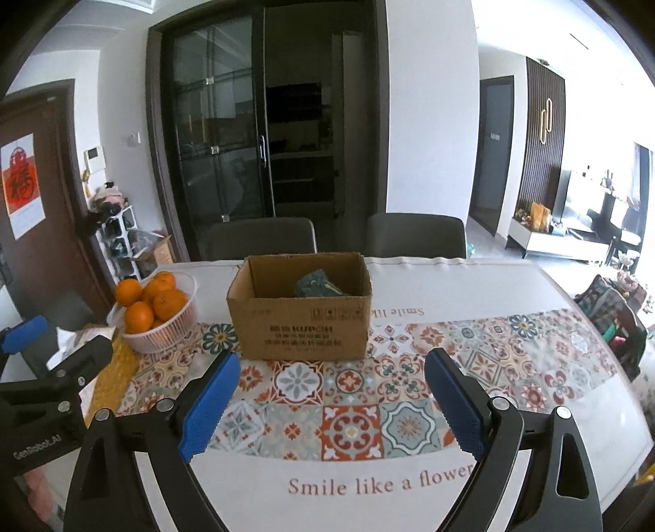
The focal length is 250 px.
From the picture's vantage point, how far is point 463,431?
71 mm

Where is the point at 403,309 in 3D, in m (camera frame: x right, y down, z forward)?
(0.171, 0.065, 0.577)

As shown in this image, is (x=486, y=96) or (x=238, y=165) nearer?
(x=238, y=165)

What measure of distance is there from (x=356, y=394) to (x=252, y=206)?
1.524 m

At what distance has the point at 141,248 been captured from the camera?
57.02 inches

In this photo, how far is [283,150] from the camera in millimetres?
3131

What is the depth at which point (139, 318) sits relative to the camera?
403 millimetres

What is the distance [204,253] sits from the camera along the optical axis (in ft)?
5.952

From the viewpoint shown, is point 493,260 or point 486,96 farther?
point 486,96

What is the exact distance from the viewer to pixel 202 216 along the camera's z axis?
164.9 centimetres

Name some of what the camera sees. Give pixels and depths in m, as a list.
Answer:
- cardboard box (301, 315): 0.389 m
- tabletop (471, 287): 0.640 m

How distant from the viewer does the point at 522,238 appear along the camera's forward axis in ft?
6.763

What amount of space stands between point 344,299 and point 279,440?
0.243 metres

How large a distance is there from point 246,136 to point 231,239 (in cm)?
98.0

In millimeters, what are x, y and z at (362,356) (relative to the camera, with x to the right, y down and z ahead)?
(56, 137, 448)

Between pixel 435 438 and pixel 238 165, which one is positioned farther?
pixel 238 165

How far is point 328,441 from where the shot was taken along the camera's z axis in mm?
328

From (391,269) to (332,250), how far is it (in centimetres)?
161.0
